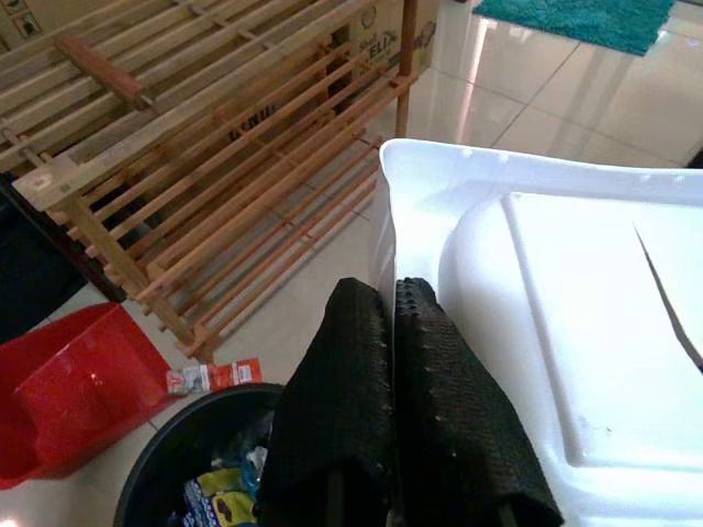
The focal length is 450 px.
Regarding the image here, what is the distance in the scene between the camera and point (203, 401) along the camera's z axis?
490mm

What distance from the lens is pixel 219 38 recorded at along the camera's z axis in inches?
19.74

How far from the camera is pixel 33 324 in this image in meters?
0.818

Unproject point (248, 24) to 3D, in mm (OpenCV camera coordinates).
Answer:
(-118, -278, 520)

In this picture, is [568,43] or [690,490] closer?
[690,490]

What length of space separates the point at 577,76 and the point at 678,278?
121.9cm

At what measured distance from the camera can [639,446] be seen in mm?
81

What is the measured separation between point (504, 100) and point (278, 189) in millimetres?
723

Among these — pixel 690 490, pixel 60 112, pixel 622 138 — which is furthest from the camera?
pixel 622 138

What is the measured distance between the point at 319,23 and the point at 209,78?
14.9 cm

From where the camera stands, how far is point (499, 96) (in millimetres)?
1094

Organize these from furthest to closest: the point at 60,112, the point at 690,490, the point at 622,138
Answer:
the point at 622,138
the point at 60,112
the point at 690,490

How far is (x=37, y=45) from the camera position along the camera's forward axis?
1.698ft

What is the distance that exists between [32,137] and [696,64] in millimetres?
1410

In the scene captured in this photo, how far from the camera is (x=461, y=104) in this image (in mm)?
1088

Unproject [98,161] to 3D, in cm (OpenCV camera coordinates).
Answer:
(-22.5, -8.8, 39.7)

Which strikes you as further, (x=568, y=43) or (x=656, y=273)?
(x=568, y=43)

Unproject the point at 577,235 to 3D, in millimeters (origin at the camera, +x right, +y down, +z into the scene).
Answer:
(58, -6, 113)

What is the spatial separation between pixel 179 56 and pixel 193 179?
18.5cm

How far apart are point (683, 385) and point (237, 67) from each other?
49.7 centimetres

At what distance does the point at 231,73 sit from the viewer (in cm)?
47.8

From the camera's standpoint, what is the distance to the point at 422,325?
0.236 feet

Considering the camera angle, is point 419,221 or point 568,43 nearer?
point 419,221
